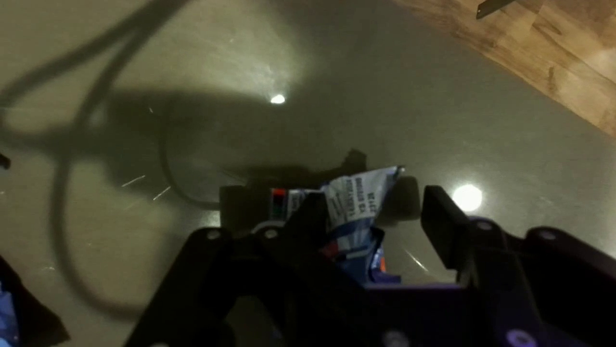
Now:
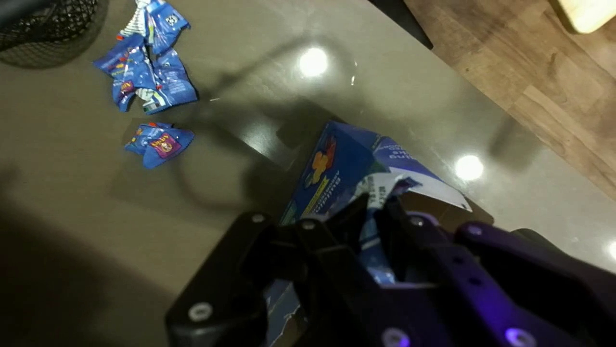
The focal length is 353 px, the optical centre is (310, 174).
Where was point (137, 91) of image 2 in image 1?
out of view
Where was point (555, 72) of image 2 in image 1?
[556, 87]
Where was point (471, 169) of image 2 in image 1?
out of view
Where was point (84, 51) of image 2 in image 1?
out of view
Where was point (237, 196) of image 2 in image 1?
out of view
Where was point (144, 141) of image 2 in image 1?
out of view
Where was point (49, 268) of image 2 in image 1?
out of view
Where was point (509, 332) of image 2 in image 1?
on the gripper
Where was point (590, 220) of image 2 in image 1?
out of view
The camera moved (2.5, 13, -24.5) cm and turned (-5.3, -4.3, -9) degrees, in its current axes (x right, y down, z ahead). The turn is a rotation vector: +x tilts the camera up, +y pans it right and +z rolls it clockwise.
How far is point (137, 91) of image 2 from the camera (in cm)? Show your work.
In image 1: out of view, so can't triangulate
Estimated depth ≈ 39.7 cm
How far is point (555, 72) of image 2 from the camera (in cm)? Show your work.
In image 1: (556, 87)
Lens distortion: small
Corrected for the turn = (556, 87) rotated by (5.3, 4.3, 9) degrees = (619, 91)
Parallax in x = 619 - 555 = 64 px
Pixels from centre = 619 - 310 = 309 px
Depth = (focal length · move right - pixels from centre · move ahead) / parallax = (353 · 2.5 - 309 · (-24.5)) / 64 = (882.5 - (-7570.5)) / 64 = 8453 / 64 = 132.1 cm
